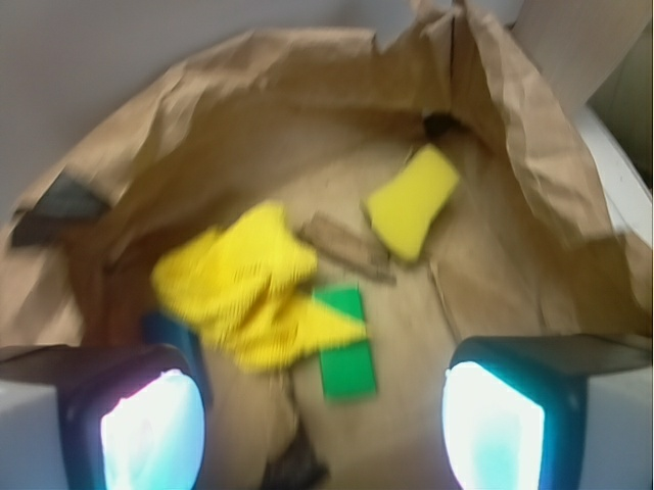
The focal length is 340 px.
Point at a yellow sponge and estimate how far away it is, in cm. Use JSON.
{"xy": [403, 208], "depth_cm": 18.7}
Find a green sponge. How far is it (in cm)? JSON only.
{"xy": [345, 366], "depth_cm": 18.6}
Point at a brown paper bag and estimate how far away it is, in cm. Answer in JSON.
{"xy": [302, 117], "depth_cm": 21.2}
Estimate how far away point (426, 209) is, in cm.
18.6
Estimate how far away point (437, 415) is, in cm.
18.7
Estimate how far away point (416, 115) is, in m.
0.223
